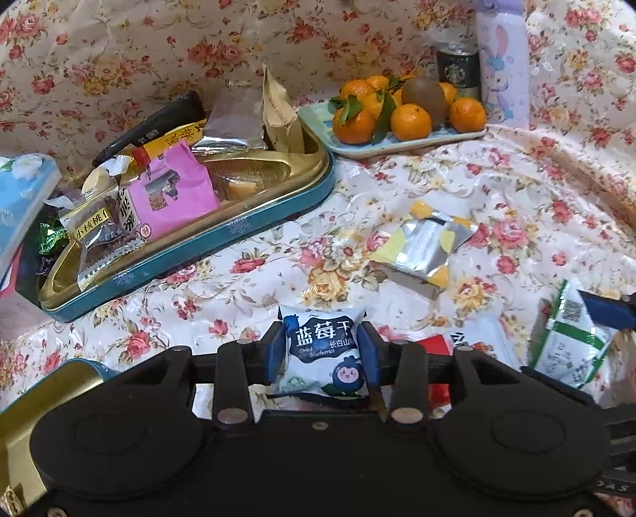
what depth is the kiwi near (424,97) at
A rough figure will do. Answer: 254 millimeters.
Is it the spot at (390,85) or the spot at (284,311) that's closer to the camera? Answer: The spot at (284,311).
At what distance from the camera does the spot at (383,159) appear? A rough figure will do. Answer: 252 millimeters.
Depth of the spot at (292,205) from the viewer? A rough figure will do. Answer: 216 millimeters.
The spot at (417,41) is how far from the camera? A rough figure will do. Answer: 280 millimeters.
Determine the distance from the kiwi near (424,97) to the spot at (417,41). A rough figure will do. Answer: 109 millimeters.
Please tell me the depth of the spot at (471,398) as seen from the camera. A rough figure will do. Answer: 60 millimeters.
